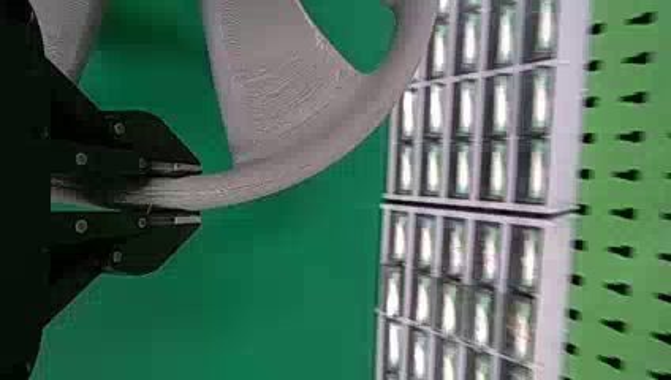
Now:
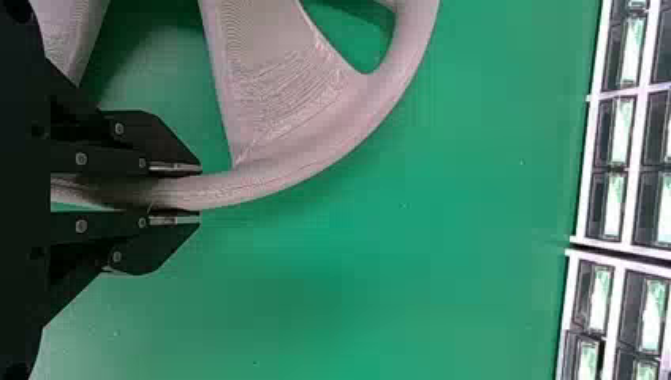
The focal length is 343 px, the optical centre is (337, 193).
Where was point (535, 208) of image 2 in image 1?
[356, 174]
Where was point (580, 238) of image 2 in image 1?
[391, 195]
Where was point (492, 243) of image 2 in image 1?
[323, 202]
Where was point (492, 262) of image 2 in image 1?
[324, 217]
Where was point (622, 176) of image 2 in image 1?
[411, 147]
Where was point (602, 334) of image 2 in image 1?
[403, 263]
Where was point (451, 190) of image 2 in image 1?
hidden
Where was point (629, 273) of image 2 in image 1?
[416, 216]
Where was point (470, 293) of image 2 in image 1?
[308, 243]
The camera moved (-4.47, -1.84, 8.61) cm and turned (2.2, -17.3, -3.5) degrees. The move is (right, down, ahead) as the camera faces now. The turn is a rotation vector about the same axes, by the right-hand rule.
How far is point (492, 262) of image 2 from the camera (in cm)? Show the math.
In image 1: (324, 217)
Lens distortion: small
Corrected for the turn = (324, 217) rotated by (-2.2, 17.3, 3.5) degrees = (428, 234)
Shift in x = 428 − 492 = -64 px
Pixels from centre = 428 − 337 = 91 px
Depth = (focal length × move right − pixels from centre × move ahead) ÷ shift = (343 × (-4.47) − 91 × 8.61) ÷ (-64) = (-1533.21 − 783.51) ÷ (-64) = -2316.72 ÷ (-64) = 36.2 cm
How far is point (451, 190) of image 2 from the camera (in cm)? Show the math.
In image 1: hidden, so can't triangulate
Depth by eye ≈ 33.3 cm
